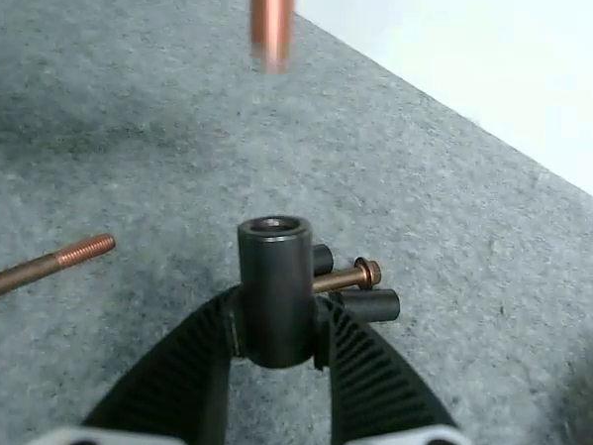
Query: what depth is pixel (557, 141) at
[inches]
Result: Approximately 16.2 inches.
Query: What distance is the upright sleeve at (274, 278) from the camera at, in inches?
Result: Approximately 4.4 inches.
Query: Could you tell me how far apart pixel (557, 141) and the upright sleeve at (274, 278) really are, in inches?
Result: Approximately 15.7 inches.
